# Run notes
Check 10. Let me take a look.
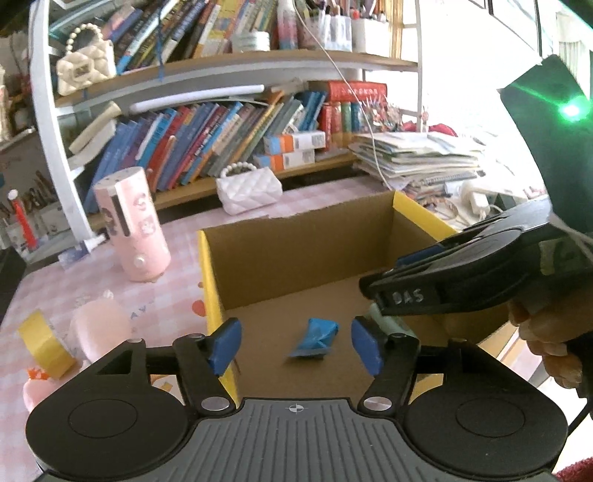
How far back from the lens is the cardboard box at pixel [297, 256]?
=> 31.9 centimetres.
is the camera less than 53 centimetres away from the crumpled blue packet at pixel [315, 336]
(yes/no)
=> Yes.
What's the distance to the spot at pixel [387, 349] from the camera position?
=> 9.7 centimetres.
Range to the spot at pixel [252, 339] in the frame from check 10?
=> 29.6 centimetres.
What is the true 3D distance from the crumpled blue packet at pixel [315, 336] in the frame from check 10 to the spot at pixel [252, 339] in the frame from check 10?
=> 7.5 centimetres.
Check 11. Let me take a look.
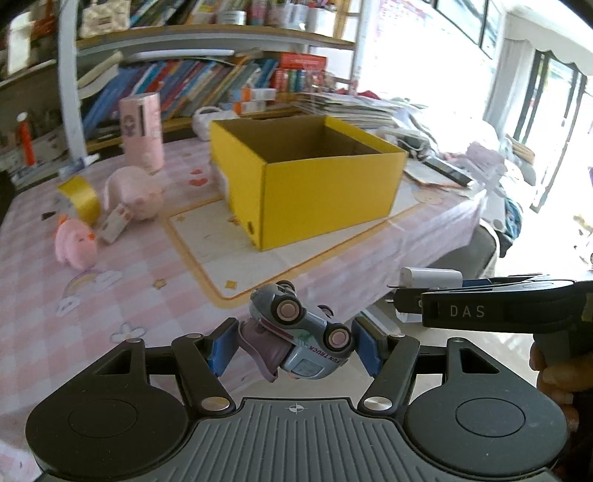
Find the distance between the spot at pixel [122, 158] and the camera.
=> 55.0 centimetres.
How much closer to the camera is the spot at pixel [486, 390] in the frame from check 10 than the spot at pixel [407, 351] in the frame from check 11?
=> 3.0 centimetres.
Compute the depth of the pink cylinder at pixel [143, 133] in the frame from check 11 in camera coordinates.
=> 42.6 centimetres.
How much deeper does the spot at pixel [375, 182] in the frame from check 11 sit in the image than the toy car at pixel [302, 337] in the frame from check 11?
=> 25.4 centimetres.
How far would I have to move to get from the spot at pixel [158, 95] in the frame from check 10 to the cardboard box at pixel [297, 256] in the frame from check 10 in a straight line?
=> 54.1 centimetres.
